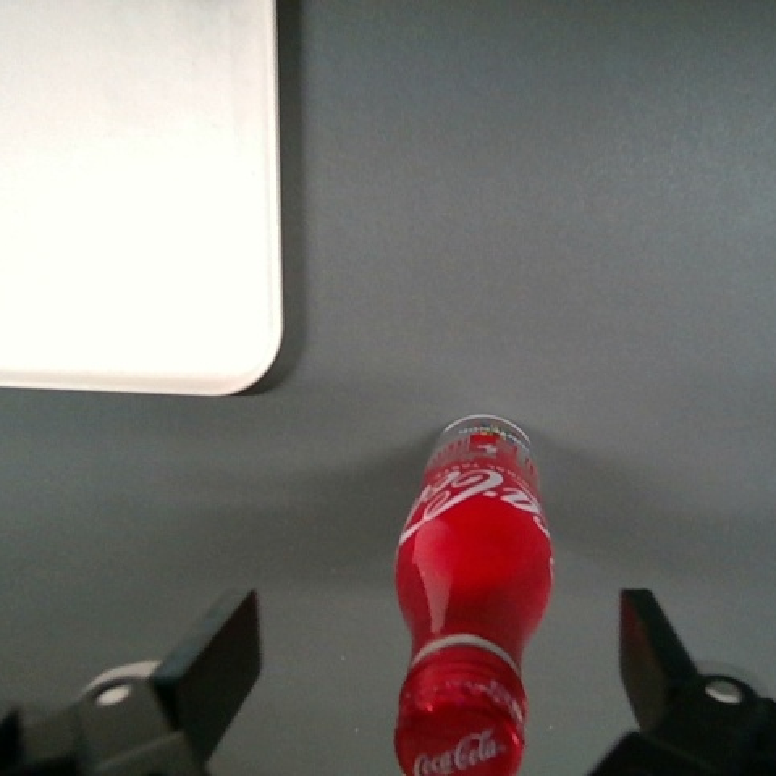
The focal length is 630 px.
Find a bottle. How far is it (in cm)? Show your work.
Location: (472, 558)
Edge pixels: (398, 595), (548, 596)
Apparent span = √((548 − 398)² + (596 − 595)²) = 150 px
Actual span ≈ 4.3 cm
Depth = focal length × actual span ÷ apparent span = 630 × 4.3 ÷ 150 = 18.1 cm
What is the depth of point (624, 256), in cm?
28.2
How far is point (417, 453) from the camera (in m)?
0.301
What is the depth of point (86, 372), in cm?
29.4
